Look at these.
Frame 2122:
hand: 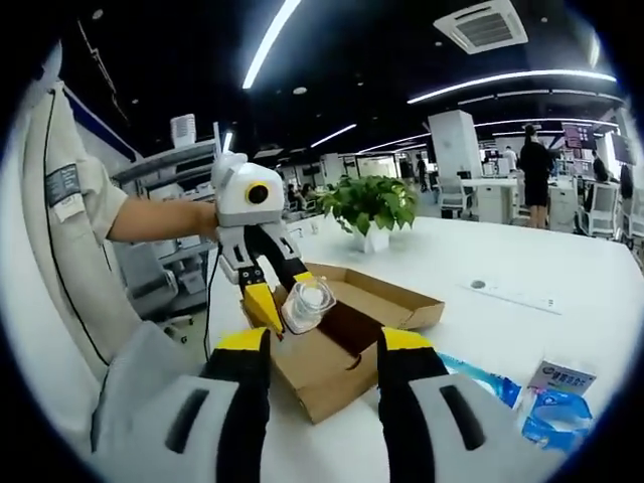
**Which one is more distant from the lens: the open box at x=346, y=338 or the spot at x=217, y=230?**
The open box at x=346, y=338

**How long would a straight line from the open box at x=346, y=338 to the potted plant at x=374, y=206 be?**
481 mm

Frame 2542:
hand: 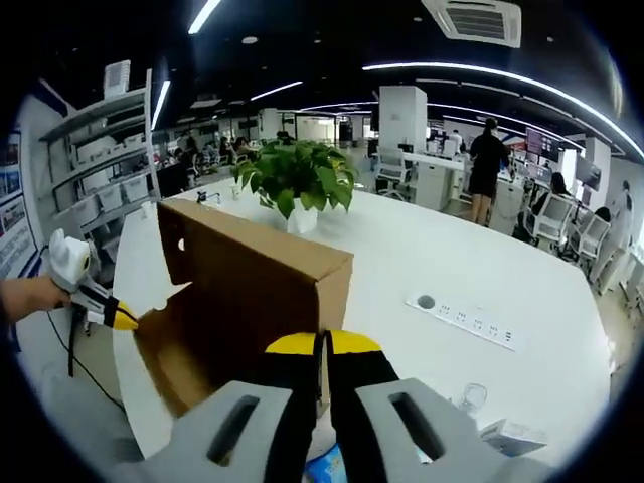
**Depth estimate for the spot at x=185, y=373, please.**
238 mm

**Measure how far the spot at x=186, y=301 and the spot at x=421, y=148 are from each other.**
5792 mm

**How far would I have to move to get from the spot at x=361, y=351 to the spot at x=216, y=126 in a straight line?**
7095 mm

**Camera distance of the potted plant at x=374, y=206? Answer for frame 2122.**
716 mm

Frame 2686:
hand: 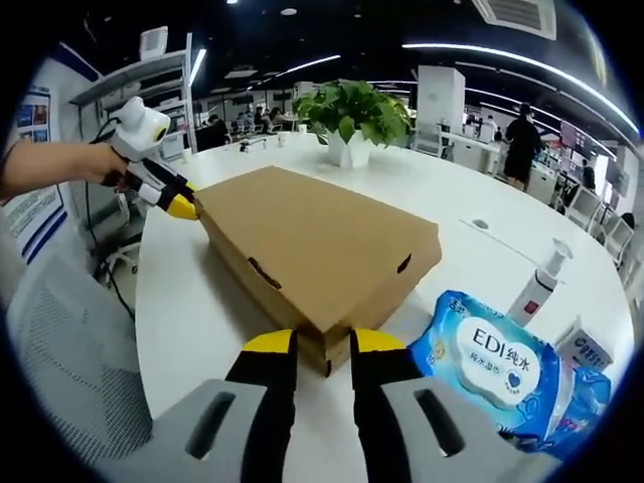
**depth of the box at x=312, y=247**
154 mm

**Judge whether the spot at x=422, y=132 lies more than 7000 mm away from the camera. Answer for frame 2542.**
No

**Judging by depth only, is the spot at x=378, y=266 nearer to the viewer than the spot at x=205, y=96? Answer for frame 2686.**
Yes

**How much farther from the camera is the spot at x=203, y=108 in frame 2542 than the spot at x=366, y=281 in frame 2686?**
4703 mm

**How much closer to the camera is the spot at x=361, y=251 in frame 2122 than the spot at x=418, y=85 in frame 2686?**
3144 mm

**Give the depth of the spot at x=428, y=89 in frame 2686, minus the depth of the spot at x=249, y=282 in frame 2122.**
3665 mm

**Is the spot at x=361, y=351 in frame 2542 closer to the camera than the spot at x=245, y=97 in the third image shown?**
Yes

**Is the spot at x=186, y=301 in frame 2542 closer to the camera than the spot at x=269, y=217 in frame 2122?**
No

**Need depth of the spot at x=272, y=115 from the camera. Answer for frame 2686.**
5088 mm

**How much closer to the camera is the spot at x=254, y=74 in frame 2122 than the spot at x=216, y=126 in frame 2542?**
3395 mm

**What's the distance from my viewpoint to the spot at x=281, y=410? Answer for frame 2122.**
233 mm

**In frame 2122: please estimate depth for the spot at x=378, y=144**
5529 mm

